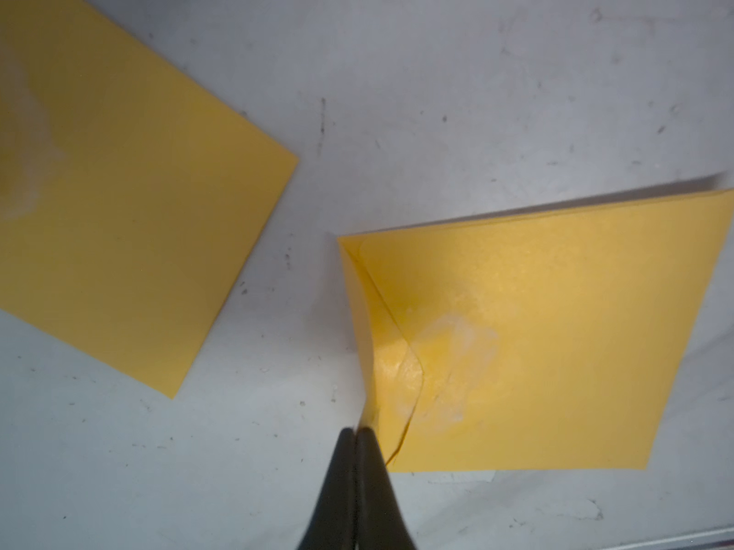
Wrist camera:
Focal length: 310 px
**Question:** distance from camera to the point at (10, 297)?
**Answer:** ~11.2 cm

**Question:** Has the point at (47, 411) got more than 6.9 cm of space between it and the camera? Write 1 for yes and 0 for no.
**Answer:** 1

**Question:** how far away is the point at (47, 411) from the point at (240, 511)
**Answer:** ~10.3 cm

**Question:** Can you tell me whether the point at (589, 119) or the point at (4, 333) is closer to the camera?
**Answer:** the point at (589, 119)

